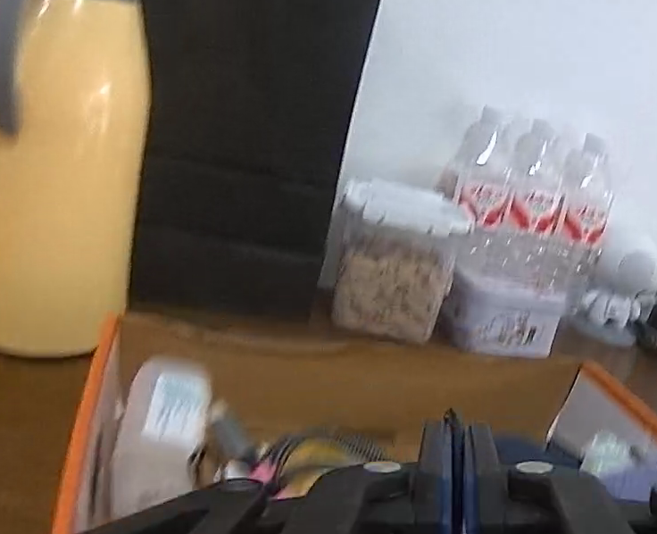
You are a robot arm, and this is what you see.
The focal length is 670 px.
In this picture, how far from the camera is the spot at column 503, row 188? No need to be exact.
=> About 27 inches.
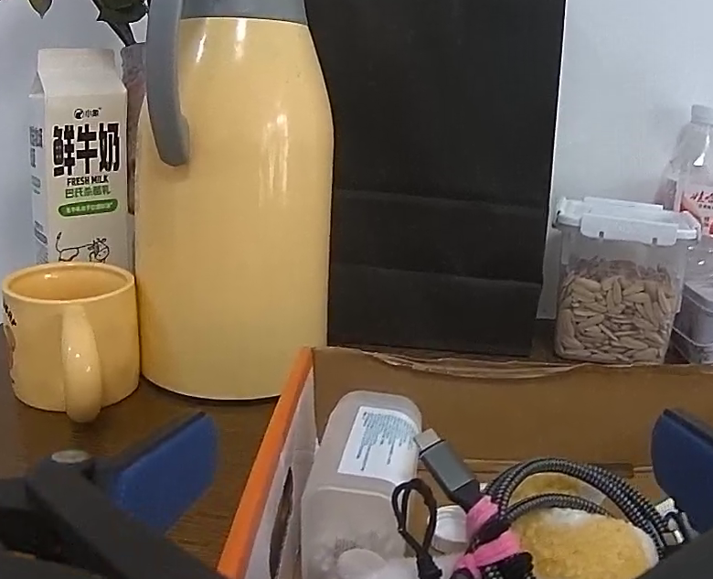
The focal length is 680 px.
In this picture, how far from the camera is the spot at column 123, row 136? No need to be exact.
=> About 21 inches.
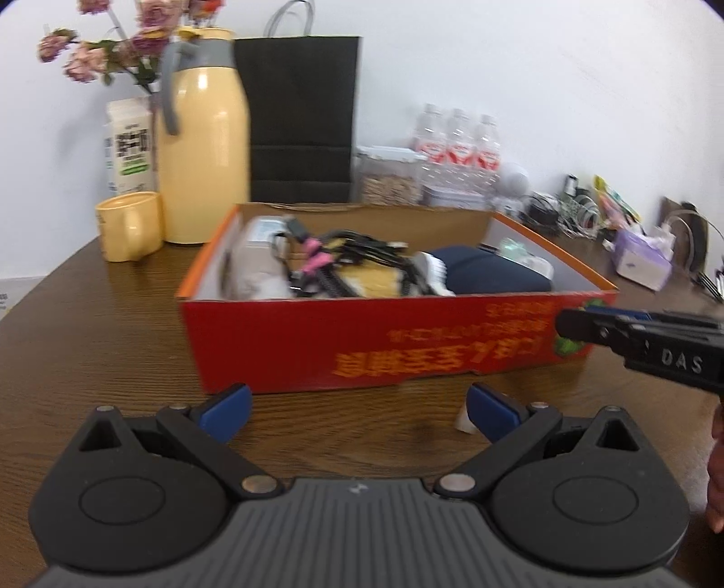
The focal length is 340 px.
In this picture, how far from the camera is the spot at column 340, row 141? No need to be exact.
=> About 21 inches.
